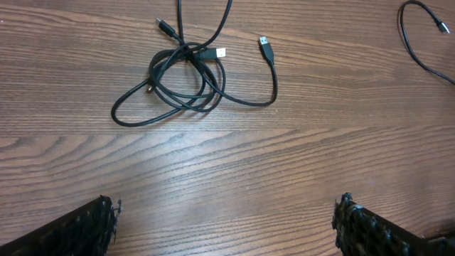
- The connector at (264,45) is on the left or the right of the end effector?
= right
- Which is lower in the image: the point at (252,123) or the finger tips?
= the finger tips
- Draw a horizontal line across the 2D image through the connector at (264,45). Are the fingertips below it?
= yes
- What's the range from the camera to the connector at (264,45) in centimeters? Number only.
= 37.0
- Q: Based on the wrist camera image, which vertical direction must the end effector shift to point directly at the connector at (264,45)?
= up
